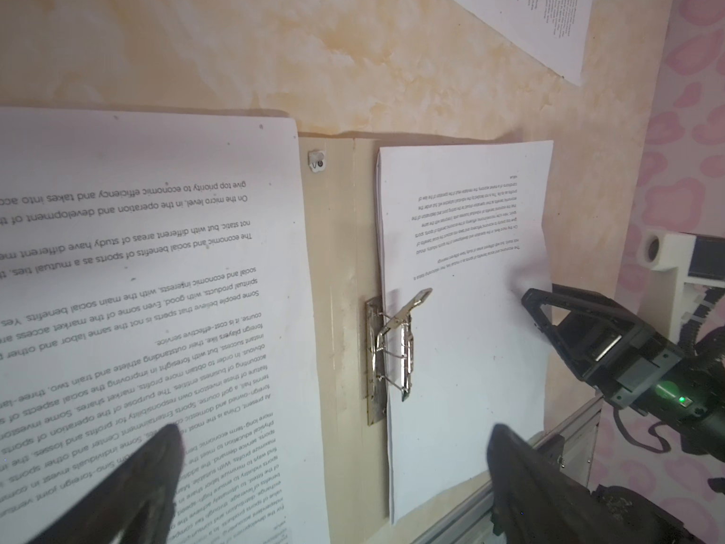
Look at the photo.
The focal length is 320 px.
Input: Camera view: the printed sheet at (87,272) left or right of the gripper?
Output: Left
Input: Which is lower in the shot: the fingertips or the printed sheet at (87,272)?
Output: The fingertips
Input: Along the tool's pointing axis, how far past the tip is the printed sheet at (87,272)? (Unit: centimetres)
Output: 6.2 cm
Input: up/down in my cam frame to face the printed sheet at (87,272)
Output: Up
